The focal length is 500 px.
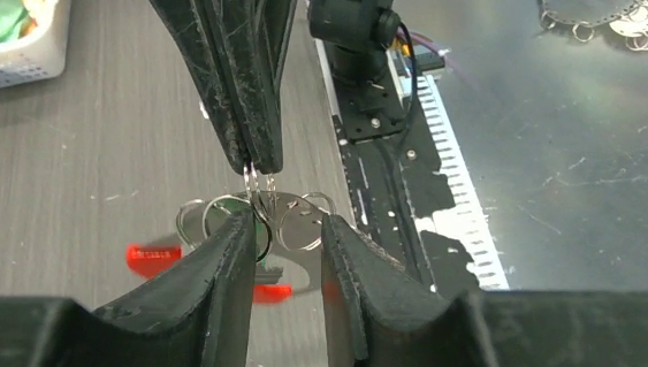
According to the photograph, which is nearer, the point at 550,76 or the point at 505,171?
the point at 505,171

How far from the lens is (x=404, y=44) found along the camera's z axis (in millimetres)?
624

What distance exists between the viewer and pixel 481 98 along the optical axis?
0.58m

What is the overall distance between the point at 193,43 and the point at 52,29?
0.57 meters

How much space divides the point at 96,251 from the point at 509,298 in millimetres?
565

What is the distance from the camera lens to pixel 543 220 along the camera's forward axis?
0.52 metres

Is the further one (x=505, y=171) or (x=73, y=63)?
(x=73, y=63)

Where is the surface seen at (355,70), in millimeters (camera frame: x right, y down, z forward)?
(35, -131, 574)

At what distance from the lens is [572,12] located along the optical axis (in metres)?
0.62

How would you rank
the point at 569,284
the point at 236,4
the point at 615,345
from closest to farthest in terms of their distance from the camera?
the point at 615,345 < the point at 236,4 < the point at 569,284

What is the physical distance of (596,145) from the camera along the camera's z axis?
0.55m

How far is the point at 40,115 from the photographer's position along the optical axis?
2.026 feet

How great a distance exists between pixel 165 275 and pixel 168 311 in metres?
0.02

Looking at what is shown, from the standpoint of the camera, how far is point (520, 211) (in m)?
0.52

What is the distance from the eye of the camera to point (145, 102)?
61.5 centimetres

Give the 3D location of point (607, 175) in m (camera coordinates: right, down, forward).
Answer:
(0.293, -0.009, 0.532)

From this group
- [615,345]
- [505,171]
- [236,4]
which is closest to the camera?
[615,345]

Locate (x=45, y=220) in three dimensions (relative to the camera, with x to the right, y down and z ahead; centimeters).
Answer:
(-32.0, 4.2, 55.2)

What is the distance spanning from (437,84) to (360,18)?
16.1 cm

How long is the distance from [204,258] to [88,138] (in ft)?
1.86

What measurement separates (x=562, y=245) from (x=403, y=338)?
513 mm

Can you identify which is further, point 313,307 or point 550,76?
point 550,76

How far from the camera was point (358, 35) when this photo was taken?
489 mm
